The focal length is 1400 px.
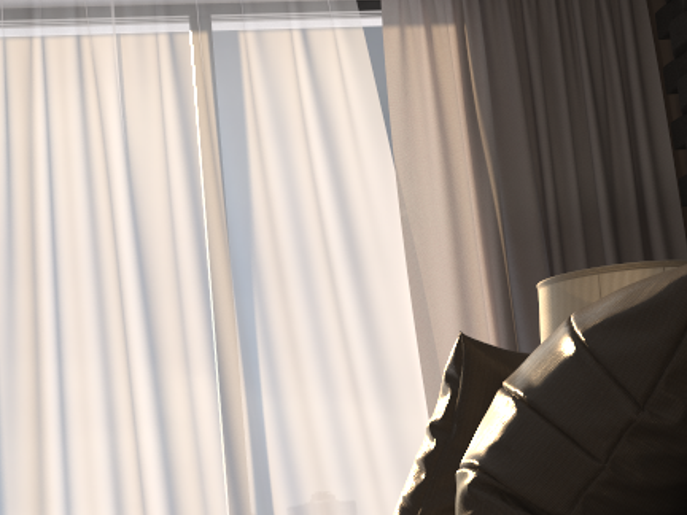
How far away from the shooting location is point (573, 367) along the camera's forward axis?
1.89 meters

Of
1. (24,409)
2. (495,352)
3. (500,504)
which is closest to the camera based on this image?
(500,504)

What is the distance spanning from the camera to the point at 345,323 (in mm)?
4655

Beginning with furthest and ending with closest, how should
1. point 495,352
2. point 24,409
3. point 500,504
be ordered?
point 24,409, point 495,352, point 500,504

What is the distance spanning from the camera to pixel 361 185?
470 cm

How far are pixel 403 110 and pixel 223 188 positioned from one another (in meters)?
0.67

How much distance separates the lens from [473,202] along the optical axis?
15.7 ft

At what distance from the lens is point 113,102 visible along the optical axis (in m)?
4.68

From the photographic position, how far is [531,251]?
15.4ft

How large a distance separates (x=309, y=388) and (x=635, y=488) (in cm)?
279

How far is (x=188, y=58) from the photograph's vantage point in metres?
4.67

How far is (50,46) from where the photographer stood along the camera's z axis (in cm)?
461

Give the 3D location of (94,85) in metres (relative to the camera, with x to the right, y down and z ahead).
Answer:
(-0.81, -0.56, 4.60)

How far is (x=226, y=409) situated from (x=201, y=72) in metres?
1.12

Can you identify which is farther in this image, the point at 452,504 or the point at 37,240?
the point at 37,240

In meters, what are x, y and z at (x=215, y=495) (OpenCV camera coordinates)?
(-0.40, 0.76, 4.51)

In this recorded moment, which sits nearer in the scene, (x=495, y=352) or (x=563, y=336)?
(x=563, y=336)

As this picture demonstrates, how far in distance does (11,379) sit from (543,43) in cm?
213

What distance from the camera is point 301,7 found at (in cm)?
479

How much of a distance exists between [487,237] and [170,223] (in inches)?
41.1

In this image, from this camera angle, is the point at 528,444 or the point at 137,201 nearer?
the point at 528,444

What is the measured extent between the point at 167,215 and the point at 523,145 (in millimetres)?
1224

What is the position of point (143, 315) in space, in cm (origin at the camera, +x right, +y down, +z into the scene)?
(-64, 19, 456)
